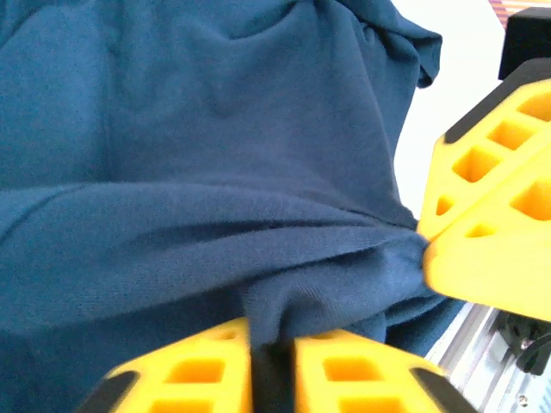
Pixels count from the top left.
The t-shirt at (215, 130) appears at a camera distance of 210 mm.
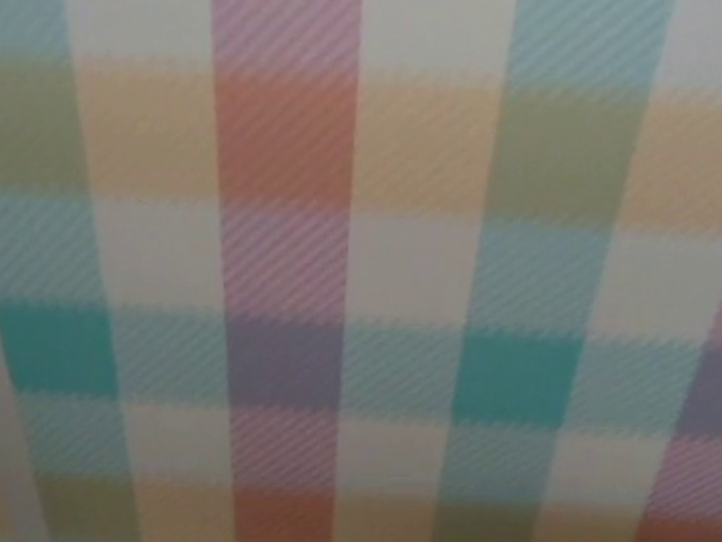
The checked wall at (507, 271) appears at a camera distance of 539 mm.
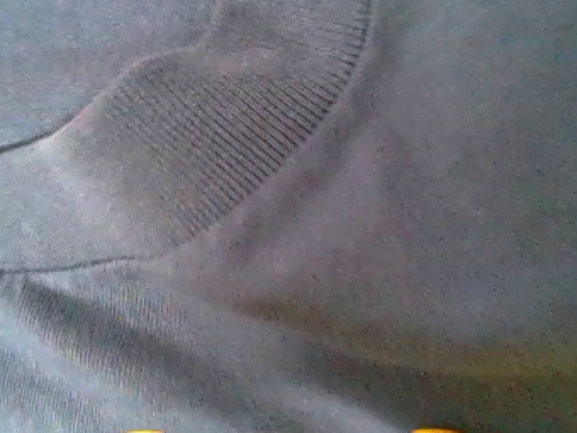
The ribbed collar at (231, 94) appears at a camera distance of 113 mm.
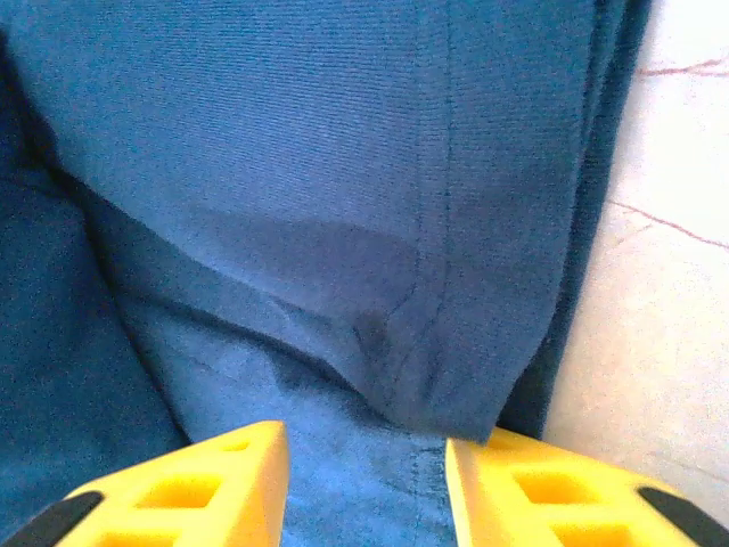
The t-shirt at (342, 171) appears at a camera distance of 82 mm.
